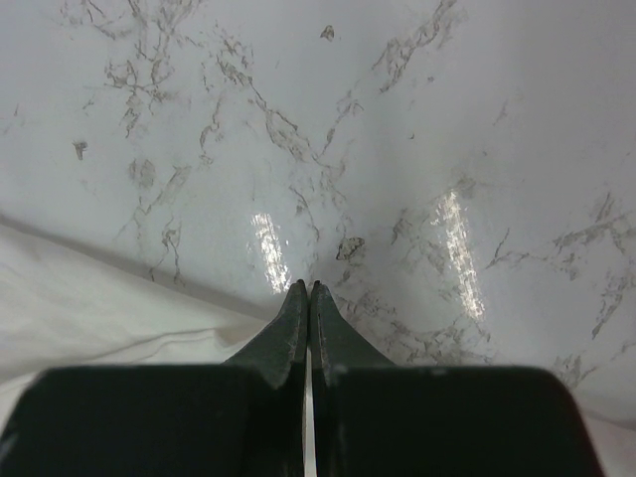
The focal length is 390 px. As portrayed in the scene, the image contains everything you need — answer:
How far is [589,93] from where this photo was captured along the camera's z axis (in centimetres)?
13.2

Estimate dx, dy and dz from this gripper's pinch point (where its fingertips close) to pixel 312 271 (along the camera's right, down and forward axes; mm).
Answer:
(0, -7, 14)

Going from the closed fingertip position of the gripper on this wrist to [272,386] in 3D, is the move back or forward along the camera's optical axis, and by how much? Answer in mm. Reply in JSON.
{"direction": "back", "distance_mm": 107}

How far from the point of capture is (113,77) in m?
0.163

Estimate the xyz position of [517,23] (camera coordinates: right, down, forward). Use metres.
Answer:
(0.069, -0.074, 0.132)

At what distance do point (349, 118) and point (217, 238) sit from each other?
7.4 cm

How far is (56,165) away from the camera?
0.176m

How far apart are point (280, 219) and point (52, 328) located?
5.05 inches

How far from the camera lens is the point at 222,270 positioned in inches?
6.70

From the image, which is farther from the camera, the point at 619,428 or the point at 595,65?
the point at 619,428

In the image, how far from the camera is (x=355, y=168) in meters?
0.152

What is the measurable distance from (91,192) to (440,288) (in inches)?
6.22

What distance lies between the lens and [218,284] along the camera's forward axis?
172 millimetres

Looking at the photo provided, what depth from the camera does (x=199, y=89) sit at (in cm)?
15.7

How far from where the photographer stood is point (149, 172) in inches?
6.62

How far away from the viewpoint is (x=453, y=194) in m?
0.146

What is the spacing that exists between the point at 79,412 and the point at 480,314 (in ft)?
0.486

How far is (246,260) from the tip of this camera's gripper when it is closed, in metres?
0.035

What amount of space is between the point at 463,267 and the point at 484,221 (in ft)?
0.064

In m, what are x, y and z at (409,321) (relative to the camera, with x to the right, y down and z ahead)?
(0.038, 0.034, 0.158)

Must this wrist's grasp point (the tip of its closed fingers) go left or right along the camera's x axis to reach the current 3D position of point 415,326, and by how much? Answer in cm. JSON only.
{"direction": "right", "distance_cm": 4.3}

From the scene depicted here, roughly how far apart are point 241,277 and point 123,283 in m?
0.055

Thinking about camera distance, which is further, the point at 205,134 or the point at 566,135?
the point at 205,134

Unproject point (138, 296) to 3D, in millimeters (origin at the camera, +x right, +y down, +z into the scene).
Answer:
(-80, 26, 174)

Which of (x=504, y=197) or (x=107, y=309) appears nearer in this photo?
(x=504, y=197)
